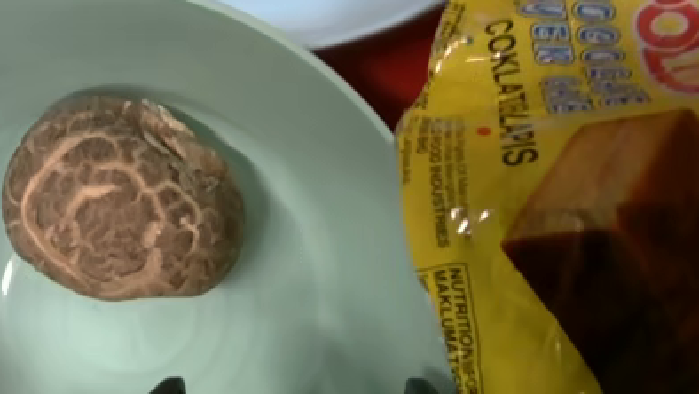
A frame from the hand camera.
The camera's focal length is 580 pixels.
Q1. what is distance of the yellow wrapper @ x=620, y=187 to the camera
Use inches.
A1. 3.1 inches.

Q2. Using depth, how far is the yellow wrapper @ x=620, y=187 from the surface at x=639, y=199? Use inches.
A2. 0.1 inches.

Q3. What is the depth value of the surface at x=407, y=274? Use inches.
A3. 4.0 inches.

Q4. Looking at this photo, what's the depth of the surface at x=91, y=137? Use inches.
A4. 3.9 inches.

Q5. Guess how far the surface at x=664, y=219 is from the lens. Use inches.
A5. 3.1 inches.

